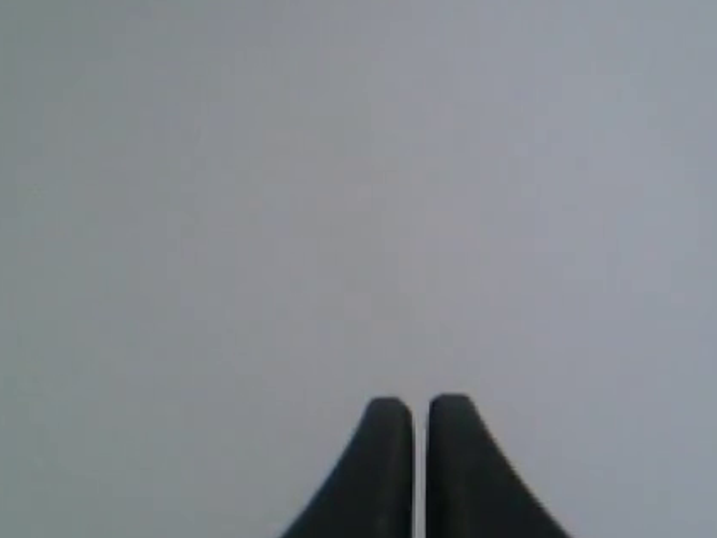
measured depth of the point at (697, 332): 12.5 inches
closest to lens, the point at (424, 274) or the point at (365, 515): the point at (365, 515)
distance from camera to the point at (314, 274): 13.3 inches
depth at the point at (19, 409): 13.3 inches
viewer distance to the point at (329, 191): 13.5 inches
